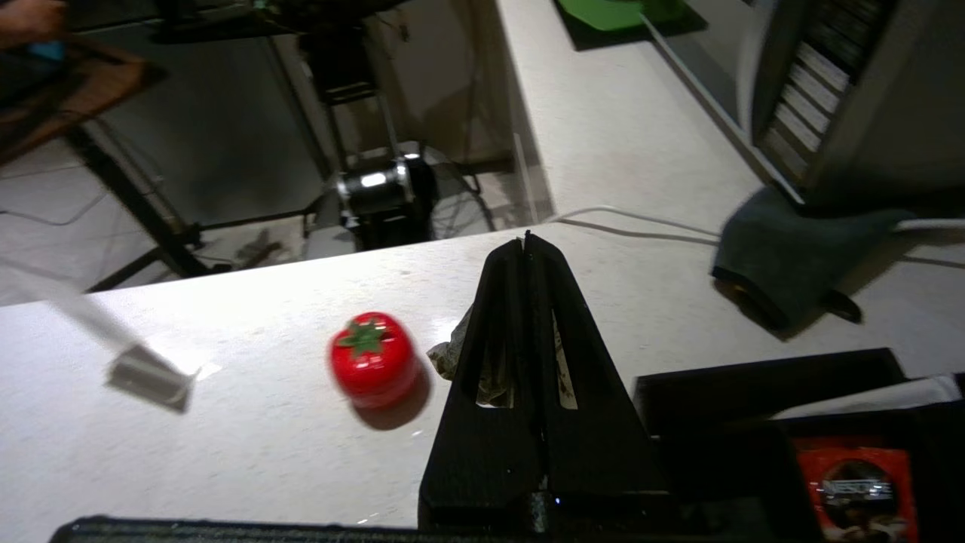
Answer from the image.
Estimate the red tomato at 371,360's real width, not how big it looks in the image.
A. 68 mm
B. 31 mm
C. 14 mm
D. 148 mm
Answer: A.
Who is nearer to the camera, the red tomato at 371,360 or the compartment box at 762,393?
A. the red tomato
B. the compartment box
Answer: B.
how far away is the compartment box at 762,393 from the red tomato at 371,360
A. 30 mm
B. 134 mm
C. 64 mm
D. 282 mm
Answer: D.
